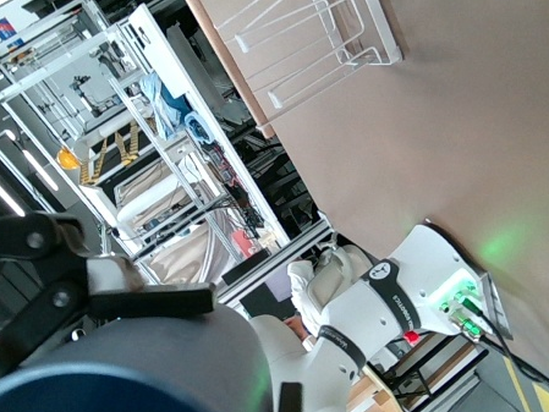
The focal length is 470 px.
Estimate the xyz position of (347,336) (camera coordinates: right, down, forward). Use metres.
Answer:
(0.125, 0.223, 0.789)

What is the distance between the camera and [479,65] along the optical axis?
1.553 ft

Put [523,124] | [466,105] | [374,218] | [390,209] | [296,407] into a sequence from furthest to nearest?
[374,218], [390,209], [466,105], [523,124], [296,407]

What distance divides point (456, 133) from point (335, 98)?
0.316m

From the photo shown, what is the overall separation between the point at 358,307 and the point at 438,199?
227mm

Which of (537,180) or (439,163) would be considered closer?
(537,180)

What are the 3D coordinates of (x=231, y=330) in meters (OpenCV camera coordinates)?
(-0.014, 0.043, 0.160)

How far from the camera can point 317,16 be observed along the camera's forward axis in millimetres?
710

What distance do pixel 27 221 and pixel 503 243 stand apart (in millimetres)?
612

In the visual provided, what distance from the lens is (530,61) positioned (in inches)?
16.27

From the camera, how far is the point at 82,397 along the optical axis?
0.166 metres

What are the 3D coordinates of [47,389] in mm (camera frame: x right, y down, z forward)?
(-73, 59, 152)

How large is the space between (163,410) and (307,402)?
594mm

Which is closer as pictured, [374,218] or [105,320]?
[105,320]

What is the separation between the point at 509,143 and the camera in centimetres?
50.5

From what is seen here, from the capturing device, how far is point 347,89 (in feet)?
2.582

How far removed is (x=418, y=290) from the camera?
0.781 meters

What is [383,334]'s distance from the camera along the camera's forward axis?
0.793 meters

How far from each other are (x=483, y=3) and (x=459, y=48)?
0.067 m

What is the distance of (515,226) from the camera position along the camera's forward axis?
1.920ft

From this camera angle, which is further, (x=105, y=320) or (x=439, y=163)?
(x=439, y=163)

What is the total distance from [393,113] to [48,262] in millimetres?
593

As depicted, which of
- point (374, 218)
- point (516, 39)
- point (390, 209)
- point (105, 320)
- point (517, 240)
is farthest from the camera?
point (374, 218)
